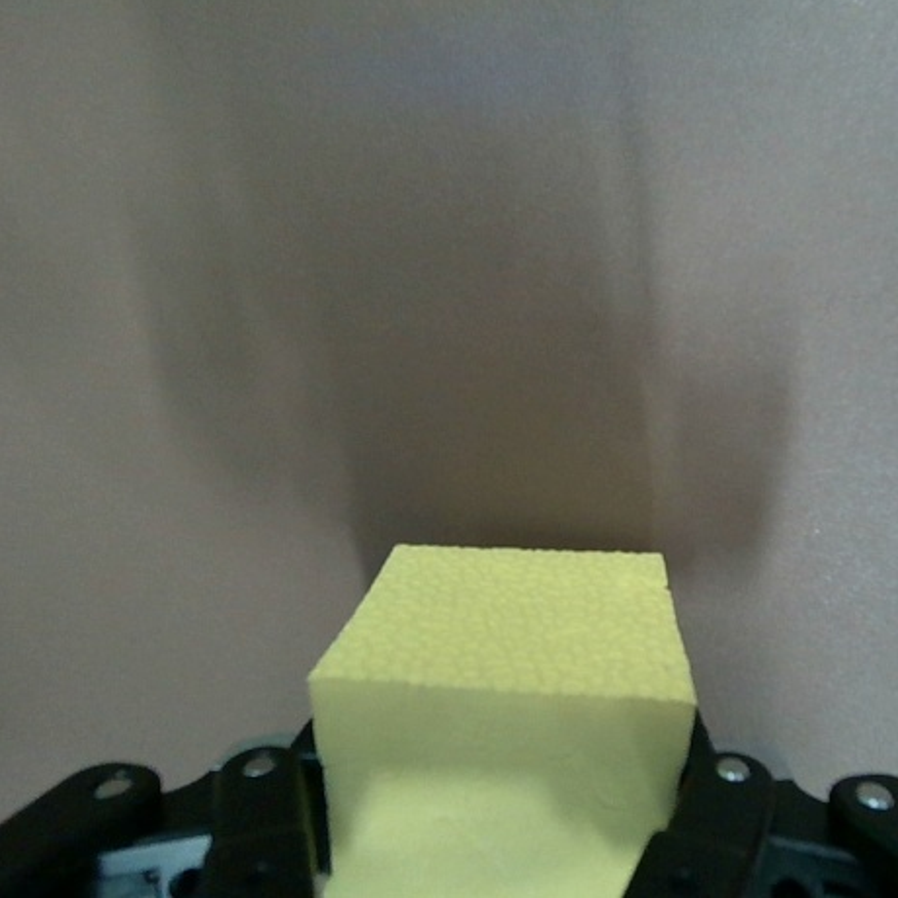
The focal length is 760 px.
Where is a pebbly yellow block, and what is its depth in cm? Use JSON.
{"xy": [504, 692], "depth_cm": 11.2}
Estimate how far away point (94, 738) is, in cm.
21.6
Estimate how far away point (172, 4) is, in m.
0.16
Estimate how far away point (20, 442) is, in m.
0.20
